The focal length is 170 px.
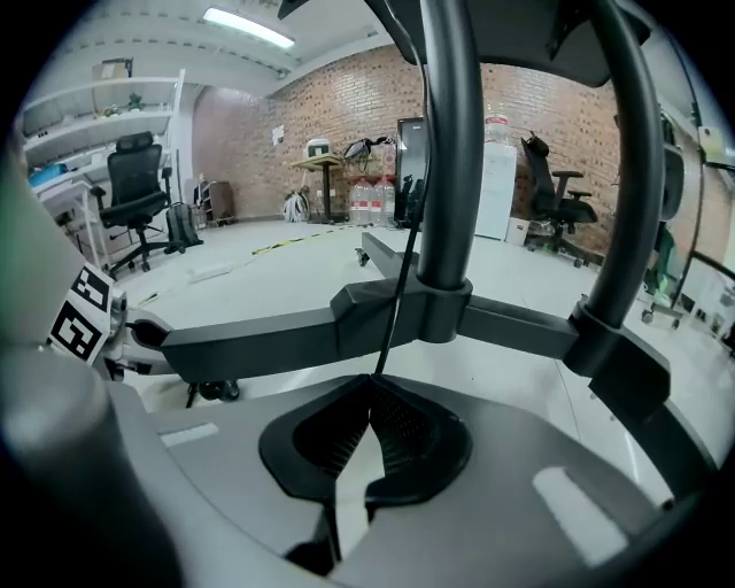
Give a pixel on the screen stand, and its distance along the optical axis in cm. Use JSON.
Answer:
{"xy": [449, 172], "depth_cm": 11.6}

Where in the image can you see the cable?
(400, 286)

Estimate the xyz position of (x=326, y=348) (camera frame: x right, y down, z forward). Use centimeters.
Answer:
(-3.5, 5.2, 14.5)

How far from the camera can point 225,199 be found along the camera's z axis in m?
3.25

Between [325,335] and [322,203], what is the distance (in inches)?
107.82

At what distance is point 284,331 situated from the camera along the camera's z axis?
0.13 m

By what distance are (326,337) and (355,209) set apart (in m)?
1.84

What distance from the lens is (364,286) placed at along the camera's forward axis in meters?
0.16

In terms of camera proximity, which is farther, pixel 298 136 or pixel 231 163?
pixel 231 163

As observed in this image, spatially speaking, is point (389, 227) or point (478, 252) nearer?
point (478, 252)

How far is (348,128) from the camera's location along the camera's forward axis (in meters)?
1.78

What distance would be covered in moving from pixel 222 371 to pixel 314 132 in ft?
10.16

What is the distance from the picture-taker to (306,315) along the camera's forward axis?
5.67 inches

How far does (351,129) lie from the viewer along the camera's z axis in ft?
5.81

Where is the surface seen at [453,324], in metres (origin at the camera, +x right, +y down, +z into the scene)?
(0.086, 0.035, 0.160)

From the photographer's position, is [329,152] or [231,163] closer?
[329,152]

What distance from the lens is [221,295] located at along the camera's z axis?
410 millimetres

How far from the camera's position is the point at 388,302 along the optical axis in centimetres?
14.5

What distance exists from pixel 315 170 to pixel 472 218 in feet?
8.67
